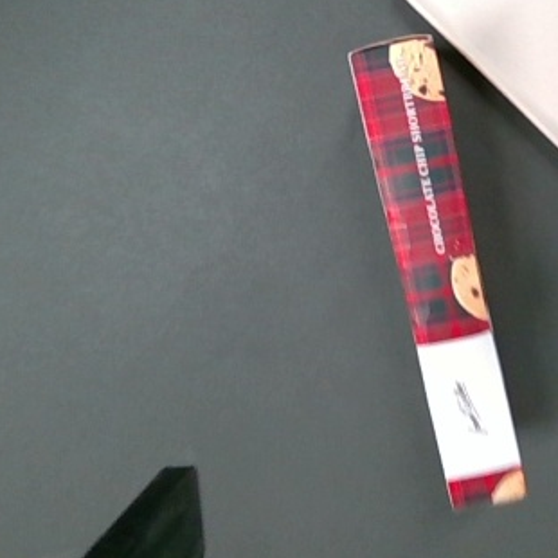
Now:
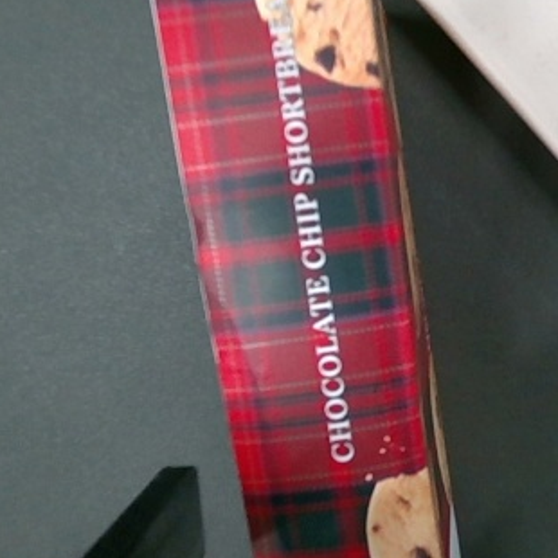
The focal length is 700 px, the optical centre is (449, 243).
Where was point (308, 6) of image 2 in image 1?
[414, 69]
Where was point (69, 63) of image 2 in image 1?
[273, 88]
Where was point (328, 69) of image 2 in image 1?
[424, 94]
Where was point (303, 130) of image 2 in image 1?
[416, 120]
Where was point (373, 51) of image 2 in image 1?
[441, 85]
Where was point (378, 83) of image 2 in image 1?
[443, 98]
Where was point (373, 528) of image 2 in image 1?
[454, 280]
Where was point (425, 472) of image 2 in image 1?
[473, 256]
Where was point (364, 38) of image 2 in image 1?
[437, 81]
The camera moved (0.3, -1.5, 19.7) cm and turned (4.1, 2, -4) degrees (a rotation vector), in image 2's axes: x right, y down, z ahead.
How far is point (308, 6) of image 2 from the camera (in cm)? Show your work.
Same point in image 1: (414, 69)
Lens distortion: small
With the camera's turn undone = (414, 69) rotated by (-4.1, -2, 4) degrees = (401, 118)
Shift in y = 118 - 6 = 112 px
Pixels from centre = 118 - 243 = -125 px
Depth = (focal length * move down - pixels from centre * move ahead) / shift = (700 * (-1.5) - (-125) * 19.7) / 112 = (-1050 - (-2462.5)) / 112 = 1412.5 / 112 = 12.6 cm
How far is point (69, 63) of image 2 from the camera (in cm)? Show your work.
Same point in image 1: (273, 88)
Lens distortion: small
With the camera's turn undone = (273, 88) rotated by (-4.1, -2, 4) degrees = (259, 126)
Shift in x = 259 - 69 = 190 px
Pixels from centre = 259 - 449 = -190 px
Depth = (focal length * move right - pixels from centre * move ahead) / shift = (700 * 0.3 - (-190) * 19.7) / 190 = (210 - (-3743)) / 190 = 3953 / 190 = 20.8 cm
